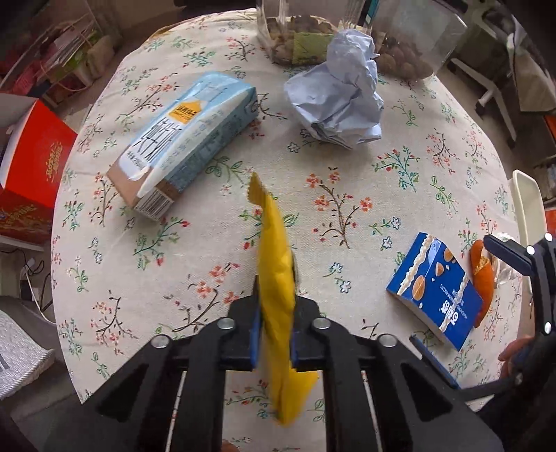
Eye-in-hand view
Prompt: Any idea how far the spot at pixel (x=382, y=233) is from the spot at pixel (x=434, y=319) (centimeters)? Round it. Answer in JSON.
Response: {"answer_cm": 8}

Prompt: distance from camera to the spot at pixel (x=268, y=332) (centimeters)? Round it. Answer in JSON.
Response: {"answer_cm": 10}

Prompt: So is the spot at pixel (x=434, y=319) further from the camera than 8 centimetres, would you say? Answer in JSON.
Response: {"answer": true}

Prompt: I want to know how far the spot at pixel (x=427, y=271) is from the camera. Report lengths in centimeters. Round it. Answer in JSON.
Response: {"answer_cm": 13}

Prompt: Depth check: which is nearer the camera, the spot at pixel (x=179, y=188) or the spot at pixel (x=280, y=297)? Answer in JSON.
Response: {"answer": "spot at pixel (x=280, y=297)"}

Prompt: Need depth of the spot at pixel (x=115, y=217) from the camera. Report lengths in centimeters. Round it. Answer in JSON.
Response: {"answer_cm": 14}

